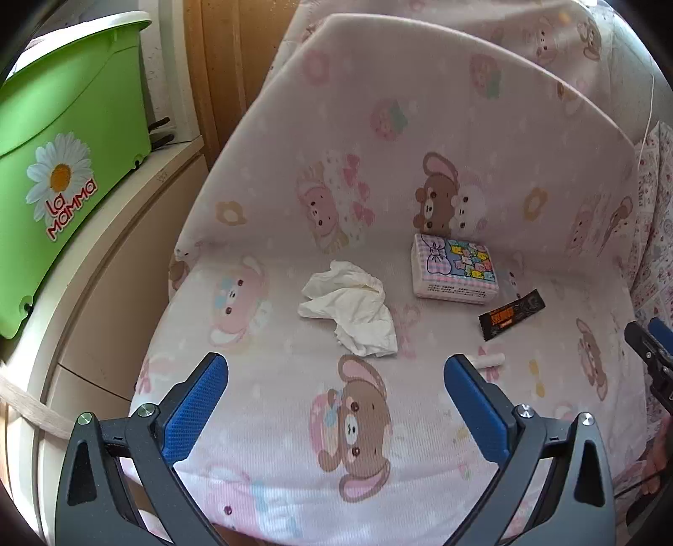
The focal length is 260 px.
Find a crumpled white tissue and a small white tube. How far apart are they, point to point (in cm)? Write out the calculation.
Crumpled white tissue: at (351, 308), depth ~ 18.5 cm
Small white tube: at (489, 361), depth ~ 16.5 cm
Gap in the image plane ~ 11.4 cm
Depth gap = 18.5 - 16.5 = 2.0 cm
Straight-line distance = sqrt(gap in the image plane**2 + depth gap**2) = sqrt(11.4**2 + 2.0**2) = 11.6 cm
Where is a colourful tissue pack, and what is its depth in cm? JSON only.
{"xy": [454, 274], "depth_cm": 18.4}
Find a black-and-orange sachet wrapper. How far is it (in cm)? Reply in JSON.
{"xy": [510, 315], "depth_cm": 18.8}
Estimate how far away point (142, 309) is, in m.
0.31
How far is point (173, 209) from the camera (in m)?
0.36
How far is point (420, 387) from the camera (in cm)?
16.0
